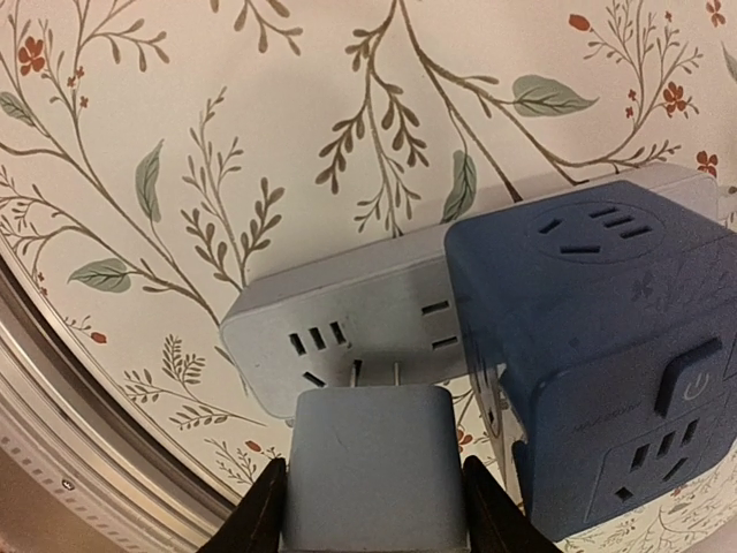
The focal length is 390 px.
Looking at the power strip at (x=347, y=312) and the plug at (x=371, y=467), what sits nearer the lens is the plug.
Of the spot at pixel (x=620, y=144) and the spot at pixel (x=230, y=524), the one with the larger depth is the spot at pixel (x=620, y=144).
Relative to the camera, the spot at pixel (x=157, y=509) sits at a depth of 198 millimeters.
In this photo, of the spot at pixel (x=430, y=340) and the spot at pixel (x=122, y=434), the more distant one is the spot at pixel (x=122, y=434).
